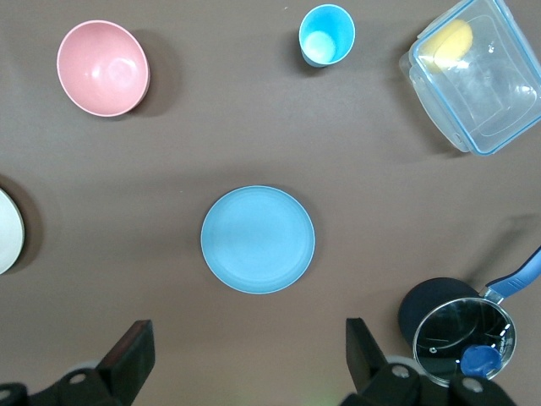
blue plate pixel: (258,239)
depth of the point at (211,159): 56.8cm
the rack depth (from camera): not in frame
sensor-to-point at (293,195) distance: 58.0cm
